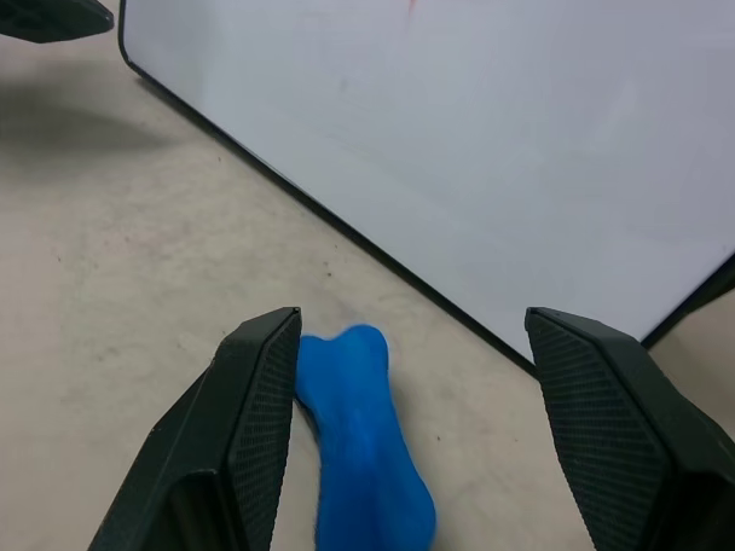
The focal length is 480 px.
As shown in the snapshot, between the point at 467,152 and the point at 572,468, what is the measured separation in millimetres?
118

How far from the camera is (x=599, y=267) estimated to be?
0.16 metres

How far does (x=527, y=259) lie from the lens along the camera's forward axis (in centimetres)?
17.4

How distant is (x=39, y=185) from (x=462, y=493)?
0.21 metres

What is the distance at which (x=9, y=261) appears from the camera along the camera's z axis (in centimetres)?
17.3

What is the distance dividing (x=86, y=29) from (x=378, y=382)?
7.63 inches

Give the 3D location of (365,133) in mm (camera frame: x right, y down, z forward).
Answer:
(-1, -58, 194)

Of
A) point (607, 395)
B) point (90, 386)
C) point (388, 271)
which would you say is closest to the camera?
point (607, 395)

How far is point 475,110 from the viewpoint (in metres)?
0.17

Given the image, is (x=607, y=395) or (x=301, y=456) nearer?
(x=607, y=395)

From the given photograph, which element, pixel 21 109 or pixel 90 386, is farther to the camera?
pixel 21 109

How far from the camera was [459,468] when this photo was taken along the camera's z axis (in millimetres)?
161

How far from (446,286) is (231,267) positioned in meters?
0.09

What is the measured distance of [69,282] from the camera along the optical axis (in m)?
0.17

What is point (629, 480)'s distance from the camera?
66 millimetres

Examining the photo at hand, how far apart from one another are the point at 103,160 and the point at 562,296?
8.33 inches

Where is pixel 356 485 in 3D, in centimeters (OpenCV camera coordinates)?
(-0.3, 6.0, 13.5)

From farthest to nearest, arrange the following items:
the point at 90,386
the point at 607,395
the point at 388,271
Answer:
the point at 388,271, the point at 90,386, the point at 607,395

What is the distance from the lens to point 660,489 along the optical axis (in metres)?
0.06

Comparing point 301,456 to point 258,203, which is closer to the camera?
point 301,456

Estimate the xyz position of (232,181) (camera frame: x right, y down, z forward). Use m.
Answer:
(-0.067, -0.047, 0.236)

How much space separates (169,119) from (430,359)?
7.53 inches

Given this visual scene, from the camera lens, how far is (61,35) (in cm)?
19.9
